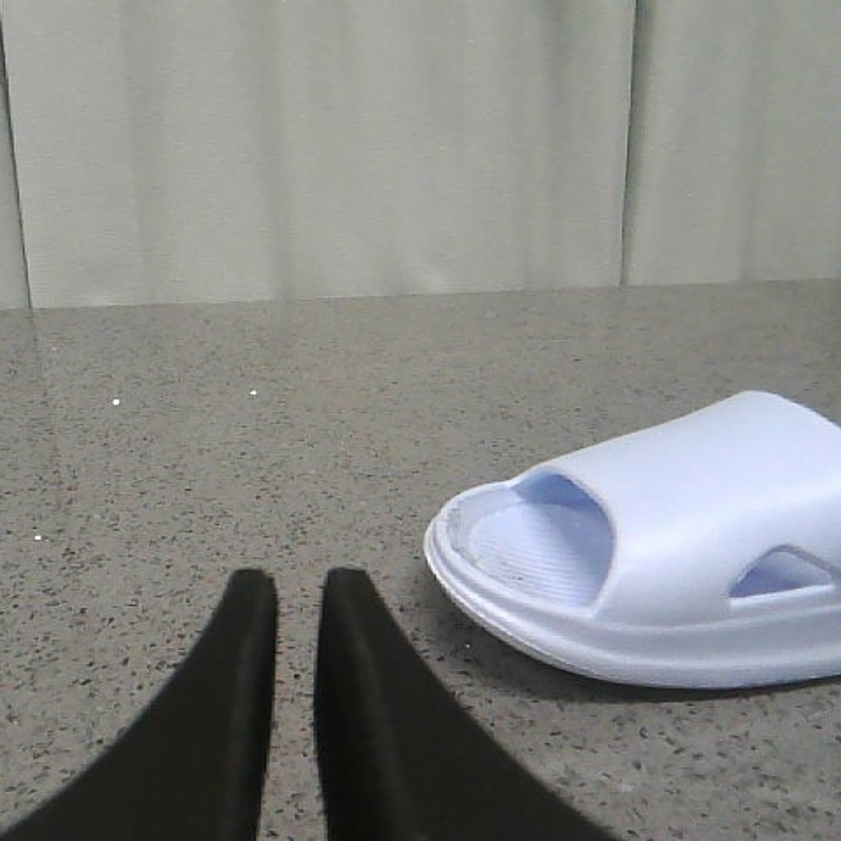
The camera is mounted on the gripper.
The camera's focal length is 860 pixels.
how much do we shift the wrist sideways to center the fingers on the slipper @ 678,552
Report lengths in centimeters.
Right by 10.4 cm
Give the depth of the slipper @ 678,552 relative to the camera. Report lengths in centimeters.
23.4 cm
